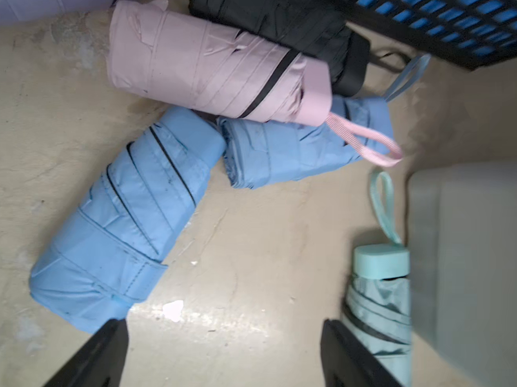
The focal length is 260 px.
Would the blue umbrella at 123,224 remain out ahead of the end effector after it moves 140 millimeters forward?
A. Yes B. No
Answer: B
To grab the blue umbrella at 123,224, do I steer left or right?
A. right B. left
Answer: B
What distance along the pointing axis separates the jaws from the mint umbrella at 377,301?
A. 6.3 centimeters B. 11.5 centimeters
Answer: B
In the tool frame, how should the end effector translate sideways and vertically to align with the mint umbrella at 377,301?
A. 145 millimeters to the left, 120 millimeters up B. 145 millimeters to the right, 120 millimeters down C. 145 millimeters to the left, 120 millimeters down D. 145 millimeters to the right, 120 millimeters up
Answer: B
